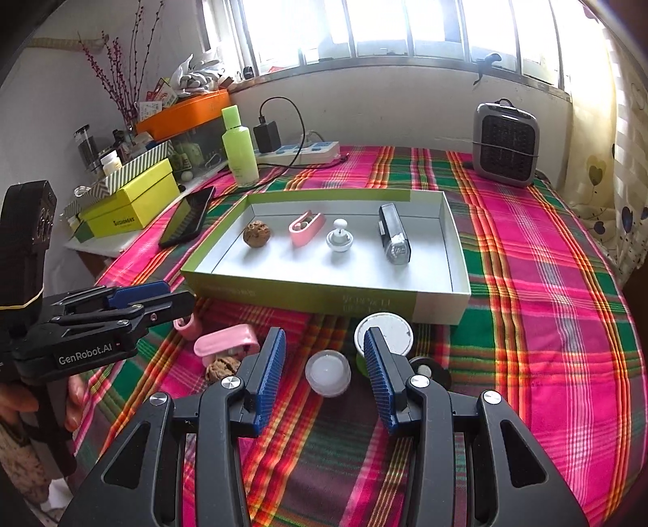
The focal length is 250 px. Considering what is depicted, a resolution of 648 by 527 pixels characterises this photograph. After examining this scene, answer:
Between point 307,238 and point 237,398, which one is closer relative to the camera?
point 237,398

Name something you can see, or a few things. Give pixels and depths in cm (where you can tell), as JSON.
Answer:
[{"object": "round white lid", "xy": [385, 335]}, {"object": "small white jar", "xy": [328, 373], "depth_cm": 13.9}, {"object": "shallow green box", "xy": [324, 298], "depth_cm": 17.4}, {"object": "pink clip", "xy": [307, 228], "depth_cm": 25.3}, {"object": "black lighter-like case", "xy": [394, 233], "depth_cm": 20.8}, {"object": "small white knob", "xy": [339, 238], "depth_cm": 23.1}]

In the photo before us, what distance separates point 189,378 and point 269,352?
0.389ft

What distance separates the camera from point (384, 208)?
240 mm

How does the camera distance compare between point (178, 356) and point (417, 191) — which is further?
point (417, 191)

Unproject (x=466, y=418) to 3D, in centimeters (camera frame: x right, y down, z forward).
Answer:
(4.8, 4.8, 6.2)

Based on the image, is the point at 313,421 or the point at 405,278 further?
the point at 405,278

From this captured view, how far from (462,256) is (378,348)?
0.11 m

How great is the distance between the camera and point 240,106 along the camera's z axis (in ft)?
1.93

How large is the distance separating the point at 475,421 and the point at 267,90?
0.75 meters

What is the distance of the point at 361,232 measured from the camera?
26.0cm

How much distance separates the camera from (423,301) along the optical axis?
0.15 metres

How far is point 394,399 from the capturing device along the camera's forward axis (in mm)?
71

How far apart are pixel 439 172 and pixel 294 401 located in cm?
39.6

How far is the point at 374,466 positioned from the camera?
0.349 ft

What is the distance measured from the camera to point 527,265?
18.8 centimetres

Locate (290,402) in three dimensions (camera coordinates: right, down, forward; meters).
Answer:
(-0.020, 0.084, 0.145)

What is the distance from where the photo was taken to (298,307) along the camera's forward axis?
19.1cm
